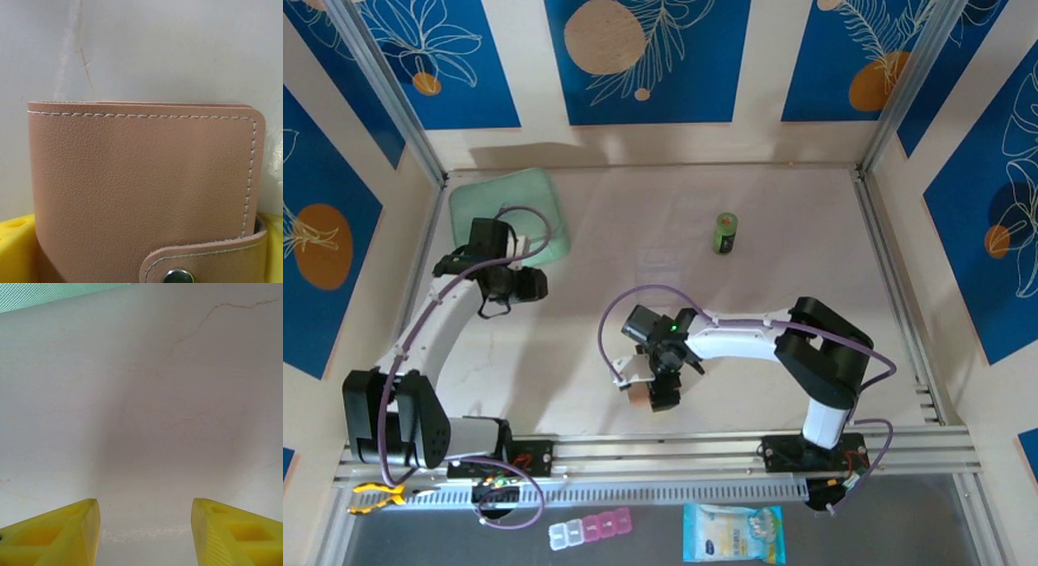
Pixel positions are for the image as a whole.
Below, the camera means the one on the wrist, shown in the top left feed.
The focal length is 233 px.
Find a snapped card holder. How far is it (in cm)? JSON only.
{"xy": [139, 183], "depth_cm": 6.6}
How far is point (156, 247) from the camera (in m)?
0.07
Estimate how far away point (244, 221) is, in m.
0.07
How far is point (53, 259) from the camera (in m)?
0.07
